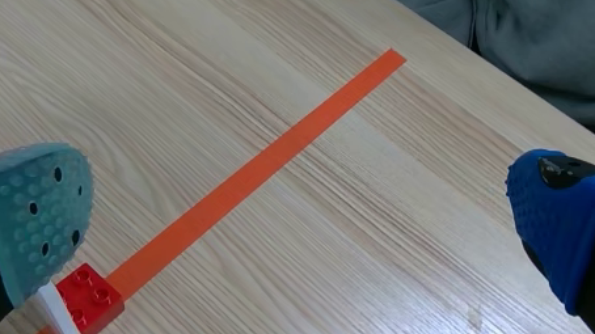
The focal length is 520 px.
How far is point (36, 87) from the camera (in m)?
0.379
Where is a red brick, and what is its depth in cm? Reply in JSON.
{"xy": [87, 300], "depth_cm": 28.4}
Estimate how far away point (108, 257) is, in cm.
31.9
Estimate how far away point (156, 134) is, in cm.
37.7
